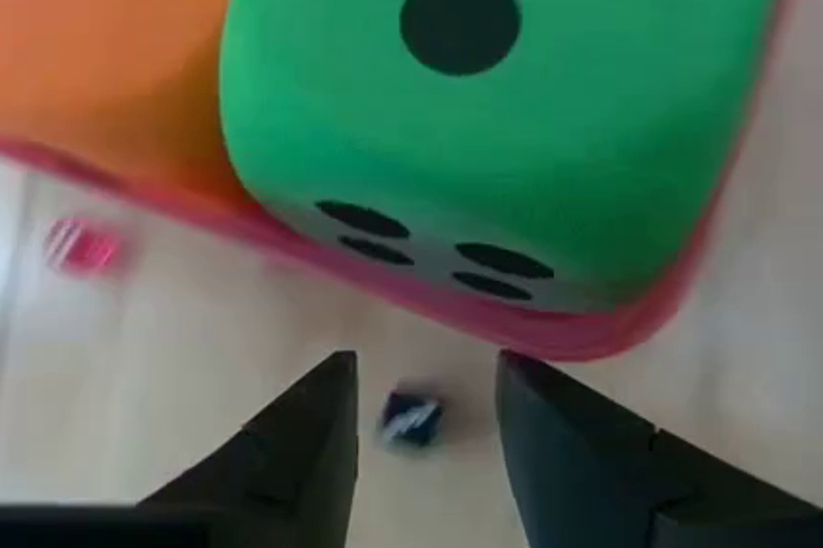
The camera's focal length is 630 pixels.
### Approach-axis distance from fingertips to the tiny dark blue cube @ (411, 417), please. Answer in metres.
0.041 m

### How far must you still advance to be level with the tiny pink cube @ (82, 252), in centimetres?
9.1 cm

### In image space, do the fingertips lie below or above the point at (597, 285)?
below

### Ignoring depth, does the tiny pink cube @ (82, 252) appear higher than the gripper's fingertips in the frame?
yes

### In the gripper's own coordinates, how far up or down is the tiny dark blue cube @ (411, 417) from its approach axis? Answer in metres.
down 0.037 m

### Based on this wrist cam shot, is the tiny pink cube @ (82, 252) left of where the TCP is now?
yes

